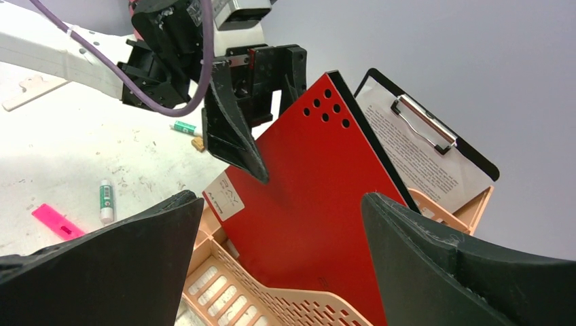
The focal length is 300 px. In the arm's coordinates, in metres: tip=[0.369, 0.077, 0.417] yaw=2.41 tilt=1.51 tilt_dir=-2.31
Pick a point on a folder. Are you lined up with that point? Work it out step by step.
Folder: at (291, 219)
Where the gripper would land if it went straight down: (236, 321)
Offset right in the image ≈ 0.045 m
Offset up in the image ≈ 0.079 m
Image right, in the arm's axes = (cos(yaw), sin(yaw)) = (cos(2.41), sin(2.41)) = (-0.744, 0.668)
Image up, in the arm's axes = (-sin(yaw), cos(yaw)) = (-0.668, -0.744)
Move = offset right * image right + offset up * image up = 0.045 * (-0.744, 0.668) + 0.079 * (-0.668, -0.744) = (-0.086, -0.029) m
Target = tip + move = (0.369, 0.077) + (-0.086, -0.029) = (0.283, 0.048) m
Length of the move = sqrt((-0.086)^2 + (-0.029)^2) = 0.091 m
Lined up (within 0.02 m)? 0.091 >= 0.02, so no
